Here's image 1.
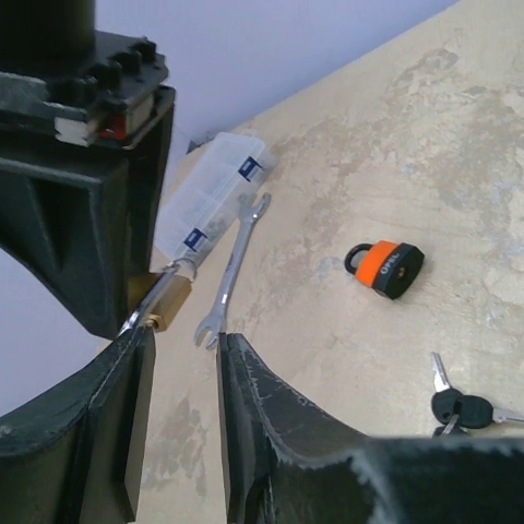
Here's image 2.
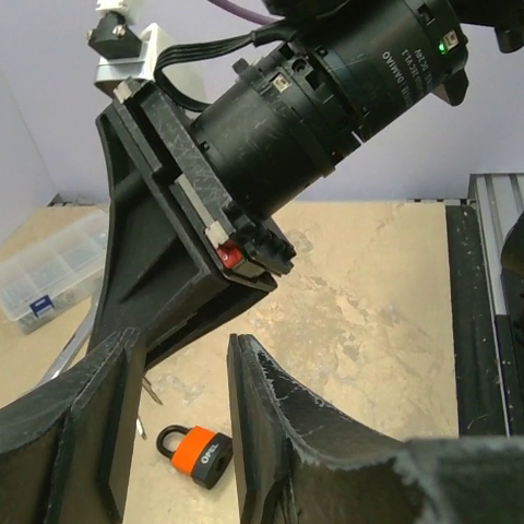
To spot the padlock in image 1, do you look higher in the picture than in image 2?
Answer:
yes
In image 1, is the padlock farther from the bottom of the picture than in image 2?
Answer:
yes
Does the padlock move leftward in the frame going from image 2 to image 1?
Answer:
no
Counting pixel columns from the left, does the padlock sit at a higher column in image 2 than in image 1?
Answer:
no
